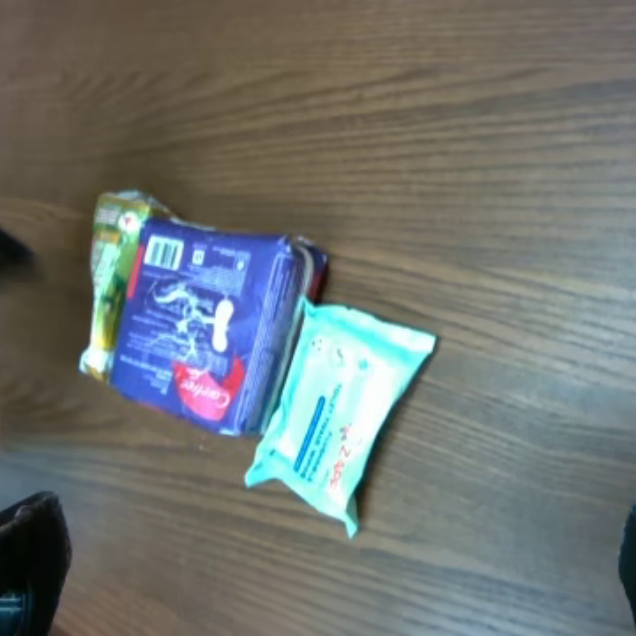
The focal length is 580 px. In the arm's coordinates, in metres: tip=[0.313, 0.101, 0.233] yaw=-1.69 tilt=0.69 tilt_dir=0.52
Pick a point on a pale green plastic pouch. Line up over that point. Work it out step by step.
Pale green plastic pouch: pixel (359, 355)
Going straight down, the gripper lands at: (539, 423)
Error right in the picture: about -0.098 m
Error up in the picture: about 0.037 m
Picture right, in the arm's axes = (cos(yaw), sin(yaw)) = (cos(-1.69), sin(-1.69)) = (-0.119, -0.993)
Picture up, in the arm's axes = (-sin(yaw), cos(yaw)) = (0.993, -0.119)
Move = error right * picture right + error up * picture up = -0.098 * (-0.119, -0.993) + 0.037 * (0.993, -0.119) = (0.048, 0.093) m
Goal = tip + move = (0.313, 0.101) + (0.048, 0.093) = (0.361, 0.194) m
Length of the move = sqrt(0.048^2 + 0.093^2) = 0.105 m
Already lined up (within 0.02 m)? 0.105 >= 0.02, so no
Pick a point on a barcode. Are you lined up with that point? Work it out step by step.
Barcode: pixel (163, 248)
Going straight down, the gripper lands at: (539, 423)
Error right in the picture: about -0.227 m
Error up in the picture: about 0.109 m
Picture right, in the arm's axes = (cos(yaw), sin(yaw)) = (cos(-1.69), sin(-1.69)) = (-0.119, -0.993)
Picture up, in the arm's axes = (-sin(yaw), cos(yaw)) = (0.993, -0.119)
Move = error right * picture right + error up * picture up = -0.227 * (-0.119, -0.993) + 0.109 * (0.993, -0.119) = (0.135, 0.212) m
Goal = tip + move = (0.313, 0.101) + (0.135, 0.212) = (0.448, 0.313) m
Length of the move = sqrt(0.135^2 + 0.212^2) = 0.251 m
Lined up (within 0.02 m)? 0.251 >= 0.02, so no
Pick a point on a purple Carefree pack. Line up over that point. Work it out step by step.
Purple Carefree pack: pixel (218, 285)
Going straight down, the gripper lands at: (539, 423)
Error right in the picture: about -0.178 m
Error up in the picture: about 0.079 m
Picture right, in the arm's axes = (cos(yaw), sin(yaw)) = (cos(-1.69), sin(-1.69)) = (-0.119, -0.993)
Picture up, in the arm's axes = (-sin(yaw), cos(yaw)) = (0.993, -0.119)
Move = error right * picture right + error up * picture up = -0.178 * (-0.119, -0.993) + 0.079 * (0.993, -0.119) = (0.100, 0.167) m
Goal = tip + move = (0.313, 0.101) + (0.100, 0.167) = (0.413, 0.268) m
Length of the move = sqrt(0.100^2 + 0.167^2) = 0.195 m
Already lined up (within 0.02 m)? 0.195 >= 0.02, so no
